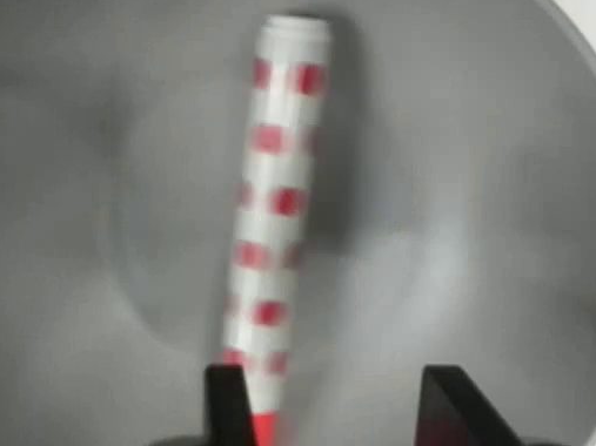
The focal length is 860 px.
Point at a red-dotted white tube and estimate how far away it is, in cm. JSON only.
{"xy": [289, 79], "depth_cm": 22.2}
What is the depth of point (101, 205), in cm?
24.5
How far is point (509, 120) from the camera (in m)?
0.21
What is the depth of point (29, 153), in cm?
21.8
